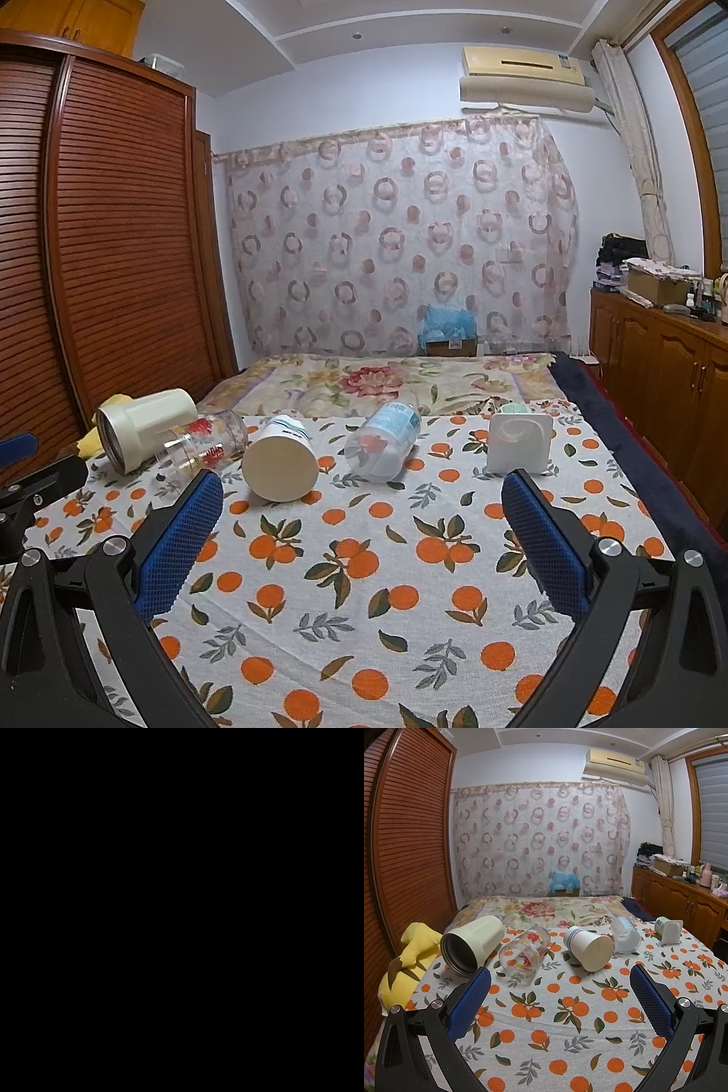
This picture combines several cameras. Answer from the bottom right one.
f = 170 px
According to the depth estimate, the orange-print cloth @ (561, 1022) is 0.20 meters from the camera.
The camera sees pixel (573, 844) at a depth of 2.07 meters.
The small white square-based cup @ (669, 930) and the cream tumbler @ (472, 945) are 0.43 meters apart.
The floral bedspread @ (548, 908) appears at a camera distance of 1.33 meters.
